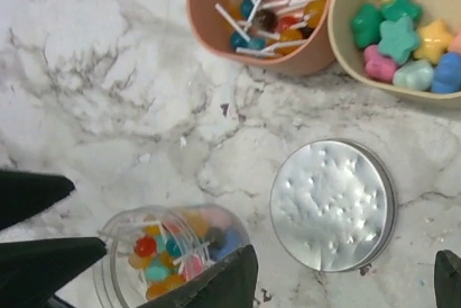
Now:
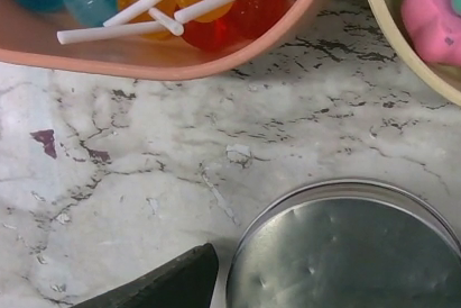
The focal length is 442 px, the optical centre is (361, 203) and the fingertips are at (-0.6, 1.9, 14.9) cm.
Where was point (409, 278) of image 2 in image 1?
[357, 191]
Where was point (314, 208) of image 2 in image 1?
[319, 145]
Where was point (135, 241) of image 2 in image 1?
[244, 161]
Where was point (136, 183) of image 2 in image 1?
[252, 132]
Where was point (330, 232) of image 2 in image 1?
[324, 159]
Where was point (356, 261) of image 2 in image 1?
[333, 177]
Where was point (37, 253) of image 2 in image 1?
[203, 162]
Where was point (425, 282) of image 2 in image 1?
[365, 195]
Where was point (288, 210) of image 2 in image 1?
[307, 145]
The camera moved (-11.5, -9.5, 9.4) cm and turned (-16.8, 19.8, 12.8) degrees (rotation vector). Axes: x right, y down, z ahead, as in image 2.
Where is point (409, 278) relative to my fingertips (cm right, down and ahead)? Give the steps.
Same point in image 1: (357, 191)
Lens distortion: small
Without the rotation = (357, 191) rotated by (16.8, -19.8, -12.8) degrees = (174, 71)
Disparity in x = 174 − 409 = -235 px
Pixels from centre = 174 − 361 = -187 px
Depth = (focal length × move right − pixels from centre × move ahead) ÷ disparity = (442 × (-11.5) − (-187) × 9.4) ÷ (-235) = (-5083 − (-1757.8)) ÷ (-235) = -3325.2 ÷ (-235) = 14.1 cm
Right of the camera = (x − centre x) × depth ÷ focal length = (409 − 361) × 14.1 ÷ 442 = 1.5 cm
Down from the camera = (y − centre y) × depth ÷ focal length = (278 − 203) × 14.1 ÷ 442 = 2.4 cm
From the fingertips = (right, down, depth) − fingertips = (1.5, 2.4, 14.1) − (-0.6, 1.9, 14.9) = (2.1, 0.5, -0.8) cm
Would closing now pinch that exact spot? maybe
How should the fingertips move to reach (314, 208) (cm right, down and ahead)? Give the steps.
Same point in image 1: (319, 145)
Lens distortion: small
Without the rotation = (319, 145) rotated by (16.8, -19.8, -12.8) degrees = (109, 21)
Disparity in x = 109 − 314 = -205 px
Pixels from centre = 109 − 361 = -252 px
Depth = (focal length × move right − pixels from centre × move ahead) ÷ disparity = (442 × (-11.5) − (-252) × 9.4) ÷ (-205) = (-5083 − (-2368.8)) ÷ (-205) = -2714.2 ÷ (-205) = 13.2 cm
Right of the camera = (x − centre x) × depth ÷ focal length = (314 − 361) × 13.2 ÷ 442 = -1.4 cm
Down from the camera = (y − centre y) × depth ÷ focal length = (208 − 203) × 13.2 ÷ 442 = 0.1 cm
From the fingertips = (right, down, depth) − fingertips = (-1.4, 0.1, 13.2) − (-0.6, 1.9, 14.9) = (-0.8, -1.8, -1.7) cm
Would closing now pinch that exact spot? no
